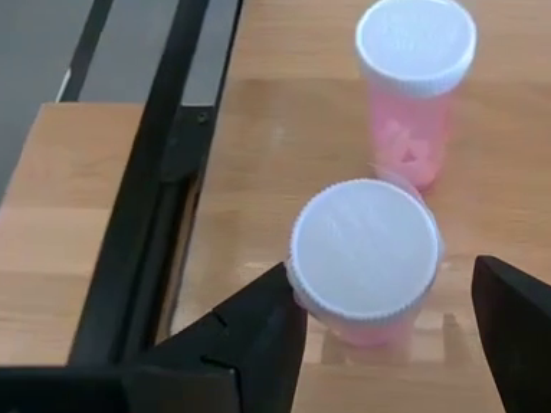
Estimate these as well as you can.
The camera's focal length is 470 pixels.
whats closer to the camera point column 537, row 351 or point column 78, row 356 Answer: Point column 537, row 351
Which is farther away in this picture, point column 105, row 58 or point column 62, row 189? Answer: Point column 105, row 58
How long would a straight line from point column 105, row 58 to point column 337, row 369 be? Answer: 68.3 inches
distance from camera to point column 337, row 369? Answer: 5.4 inches
Less than 3 inches from the camera: is that where point column 120, row 278 is? Yes or no? Answer: No
